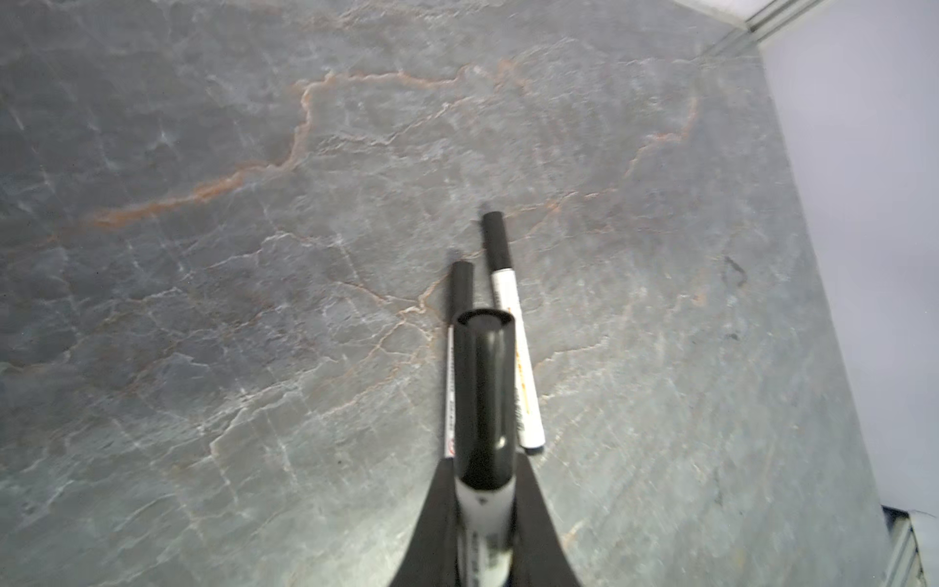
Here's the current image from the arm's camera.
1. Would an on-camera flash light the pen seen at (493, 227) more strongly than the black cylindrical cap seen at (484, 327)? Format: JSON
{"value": "no"}
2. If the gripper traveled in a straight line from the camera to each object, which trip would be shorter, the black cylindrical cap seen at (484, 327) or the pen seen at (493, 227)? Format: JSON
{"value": "the black cylindrical cap"}
